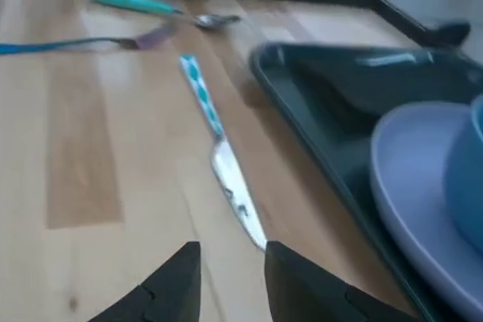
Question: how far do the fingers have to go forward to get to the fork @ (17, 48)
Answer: Around 10.0 in forward.

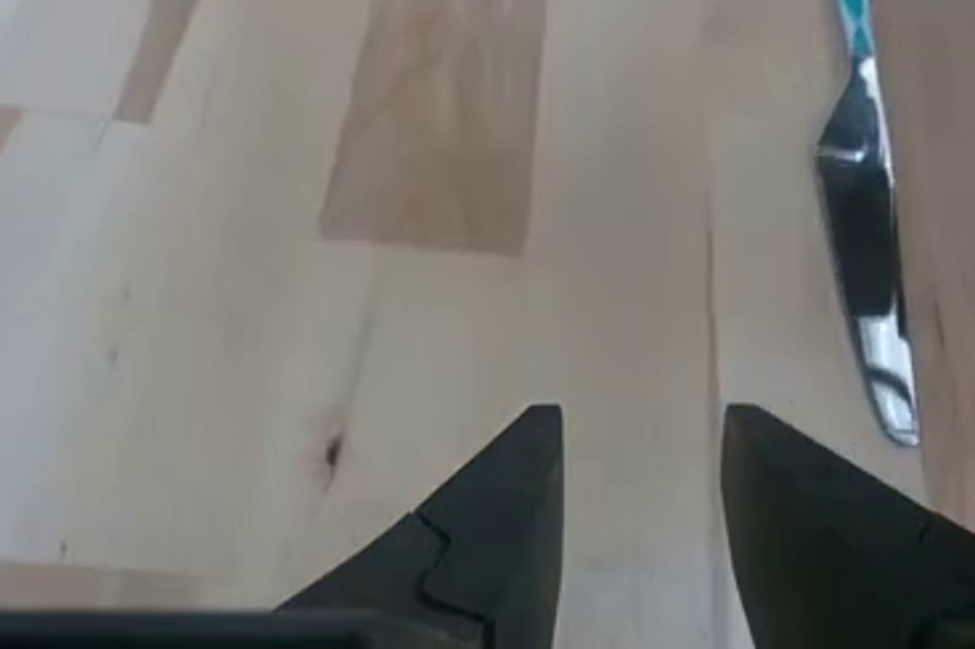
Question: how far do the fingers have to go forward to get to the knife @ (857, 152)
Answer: Around 4.8 in forward.

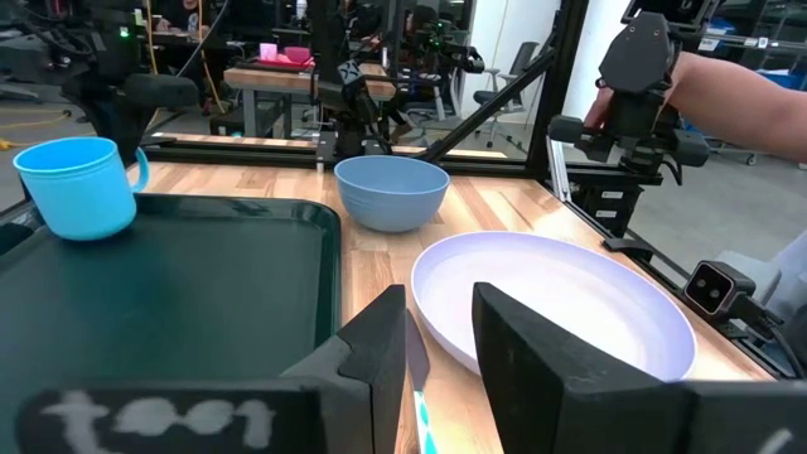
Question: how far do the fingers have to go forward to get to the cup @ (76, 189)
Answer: Around 11.3 in forward.

